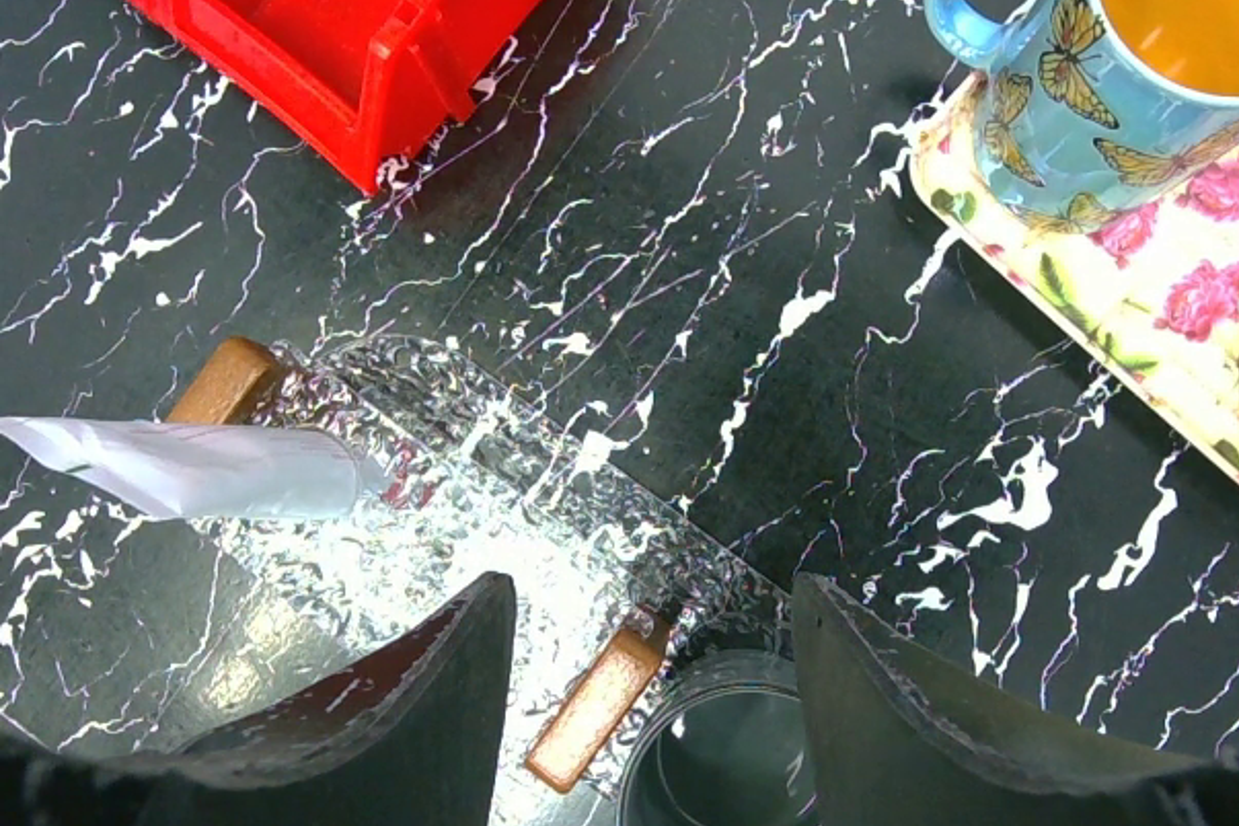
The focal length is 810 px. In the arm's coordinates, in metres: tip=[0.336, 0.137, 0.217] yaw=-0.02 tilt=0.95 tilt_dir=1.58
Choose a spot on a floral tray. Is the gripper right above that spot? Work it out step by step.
Floral tray: pixel (1166, 292)
Spot straight below the gripper: (680, 572)
Error right in the image ≈ 0.211 m
Error up in the image ≈ 0.118 m
Image right, in the arm's axes = (cos(yaw), sin(yaw)) = (cos(-0.02), sin(-0.02)) = (1.000, -0.020)
Image up, in the arm's axes = (-sin(yaw), cos(yaw)) = (0.020, 1.000)
Move = error right × image right + error up × image up = 0.211 × (1.000, -0.020) + 0.118 × (0.020, 1.000) = (0.213, 0.114) m
New position = tip + move = (0.336, 0.137) + (0.213, 0.114) = (0.549, 0.251) m
Length of the move = √(0.213² + 0.114²) = 0.242 m
Lined up (within 0.02 m)? 0.242 ≥ 0.02, so no
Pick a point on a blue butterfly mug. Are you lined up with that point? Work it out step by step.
Blue butterfly mug: pixel (1083, 134)
Spot straight below the gripper: (680, 572)
Error right in the image ≈ 0.140 m
Error up in the image ≈ 0.148 m
Image right, in the arm's axes = (cos(yaw), sin(yaw)) = (cos(-0.02), sin(-0.02)) = (1.000, -0.020)
Image up, in the arm's axes = (-sin(yaw), cos(yaw)) = (0.020, 1.000)
Move = error right × image right + error up × image up = 0.140 × (1.000, -0.020) + 0.148 × (0.020, 1.000) = (0.143, 0.145) m
New position = tip + move = (0.336, 0.137) + (0.143, 0.145) = (0.479, 0.282) m
Length of the move = √(0.143² + 0.145²) = 0.204 m
Lined up (within 0.02 m)? 0.204 ≥ 0.02, so no
